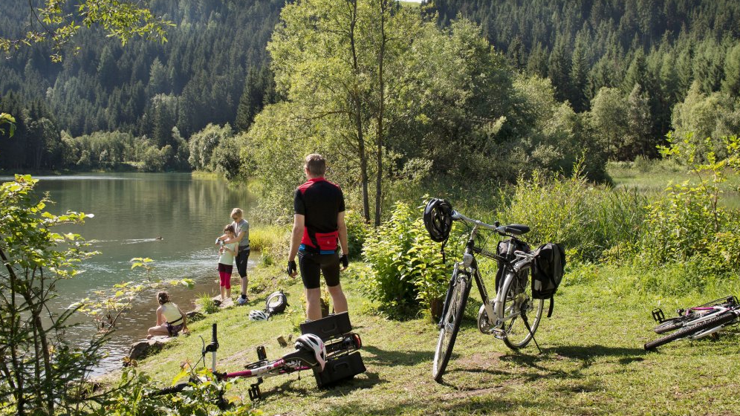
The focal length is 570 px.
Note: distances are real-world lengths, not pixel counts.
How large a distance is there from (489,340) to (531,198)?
5.94 m

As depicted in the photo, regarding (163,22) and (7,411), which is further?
(163,22)

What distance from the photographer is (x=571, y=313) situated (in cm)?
717

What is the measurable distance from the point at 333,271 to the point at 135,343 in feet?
18.7

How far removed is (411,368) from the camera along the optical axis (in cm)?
534

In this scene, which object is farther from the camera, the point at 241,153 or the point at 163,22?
the point at 241,153

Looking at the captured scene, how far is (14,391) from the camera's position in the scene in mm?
3177

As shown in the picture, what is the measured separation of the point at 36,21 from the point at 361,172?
12.4 m

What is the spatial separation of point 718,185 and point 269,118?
16001 millimetres

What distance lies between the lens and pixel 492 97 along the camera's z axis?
96.3ft

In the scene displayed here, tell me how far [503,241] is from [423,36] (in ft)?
69.4

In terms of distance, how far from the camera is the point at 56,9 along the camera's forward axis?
20.8 feet

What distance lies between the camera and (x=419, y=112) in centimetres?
2366

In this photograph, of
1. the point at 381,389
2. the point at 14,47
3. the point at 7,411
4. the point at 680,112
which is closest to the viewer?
the point at 7,411

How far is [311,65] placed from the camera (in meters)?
15.9

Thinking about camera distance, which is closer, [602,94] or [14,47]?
[14,47]

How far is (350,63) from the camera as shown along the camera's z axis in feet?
54.0

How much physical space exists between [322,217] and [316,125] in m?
11.7

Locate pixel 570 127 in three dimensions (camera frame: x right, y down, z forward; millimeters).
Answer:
(17275, -6951, 48299)

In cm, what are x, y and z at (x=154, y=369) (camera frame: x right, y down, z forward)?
(-307, 230, 817)

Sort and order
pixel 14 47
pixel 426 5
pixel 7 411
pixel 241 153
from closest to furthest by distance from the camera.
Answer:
pixel 7 411 < pixel 14 47 < pixel 426 5 < pixel 241 153

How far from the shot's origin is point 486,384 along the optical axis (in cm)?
462

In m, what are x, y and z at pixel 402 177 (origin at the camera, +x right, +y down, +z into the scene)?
(1.28, -1.18, 22.14)
